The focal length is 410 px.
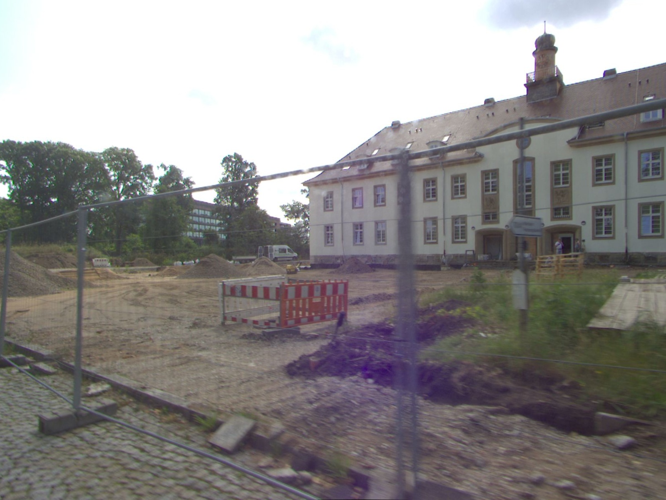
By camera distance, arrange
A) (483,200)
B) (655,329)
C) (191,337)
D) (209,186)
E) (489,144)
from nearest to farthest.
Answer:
(489,144) → (209,186) → (655,329) → (191,337) → (483,200)

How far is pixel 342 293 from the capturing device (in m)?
10.2

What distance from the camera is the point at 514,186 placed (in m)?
34.5

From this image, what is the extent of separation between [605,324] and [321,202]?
44484mm

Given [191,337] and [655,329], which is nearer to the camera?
[655,329]

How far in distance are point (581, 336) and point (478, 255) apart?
3300cm

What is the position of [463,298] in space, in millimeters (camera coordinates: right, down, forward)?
(2974, 1061, 9160)

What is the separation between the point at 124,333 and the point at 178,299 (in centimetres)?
852

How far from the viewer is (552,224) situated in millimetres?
32557

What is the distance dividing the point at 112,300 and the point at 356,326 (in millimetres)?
14282

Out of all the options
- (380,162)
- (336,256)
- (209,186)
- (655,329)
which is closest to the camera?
(380,162)

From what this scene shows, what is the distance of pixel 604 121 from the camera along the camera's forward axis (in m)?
1.48

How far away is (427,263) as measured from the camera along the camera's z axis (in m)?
39.8

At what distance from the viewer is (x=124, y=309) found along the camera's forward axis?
14522 millimetres

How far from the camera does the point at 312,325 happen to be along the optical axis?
10.0 m

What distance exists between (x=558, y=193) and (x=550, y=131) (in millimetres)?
35510

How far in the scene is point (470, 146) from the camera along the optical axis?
5.84ft

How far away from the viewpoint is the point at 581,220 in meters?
31.2

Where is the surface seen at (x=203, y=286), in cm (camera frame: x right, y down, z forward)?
(-766, 208, 2476)

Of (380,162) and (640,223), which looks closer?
(380,162)

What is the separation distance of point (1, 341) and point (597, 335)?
387 inches

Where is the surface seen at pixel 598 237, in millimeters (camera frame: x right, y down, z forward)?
(20515, -913, 30402)

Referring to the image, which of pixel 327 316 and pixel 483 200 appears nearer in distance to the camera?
pixel 327 316
